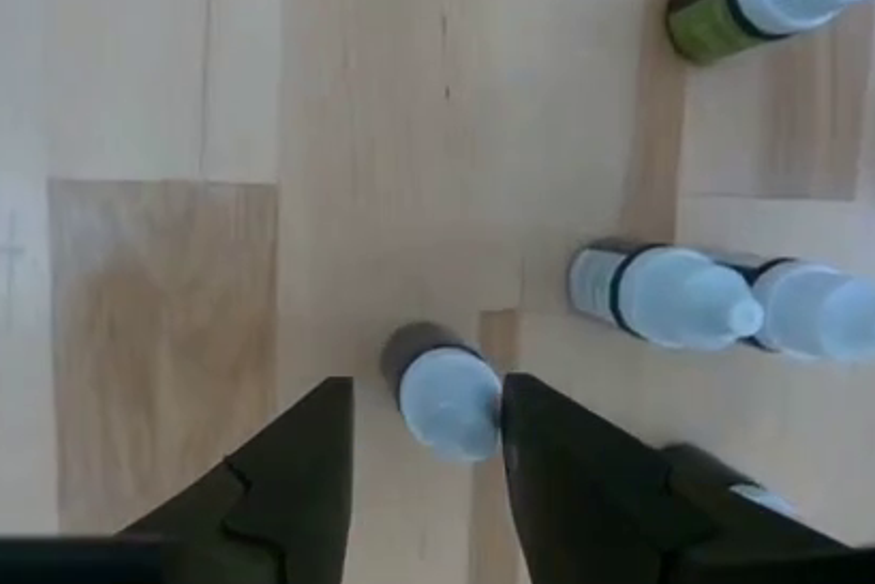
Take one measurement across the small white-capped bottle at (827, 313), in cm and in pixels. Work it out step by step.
True size ≈ 1.6 cm
Opposite edges: (825, 357), (831, 267)
Size in pixels = √((831 - 825)² + (357 - 267)²) = 90 px
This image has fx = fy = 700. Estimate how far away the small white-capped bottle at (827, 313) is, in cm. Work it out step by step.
Distance = focal length · true size / size in pixels = 700 · 1.6 / 90 = 12.4 cm
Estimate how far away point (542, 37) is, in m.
0.146
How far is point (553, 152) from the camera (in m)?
0.149
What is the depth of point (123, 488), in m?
0.149
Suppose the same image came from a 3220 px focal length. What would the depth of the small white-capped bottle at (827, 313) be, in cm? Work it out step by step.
Distance = focal length · true size / size in pixels = 3220 · 1.6 / 90 = 57.2 cm
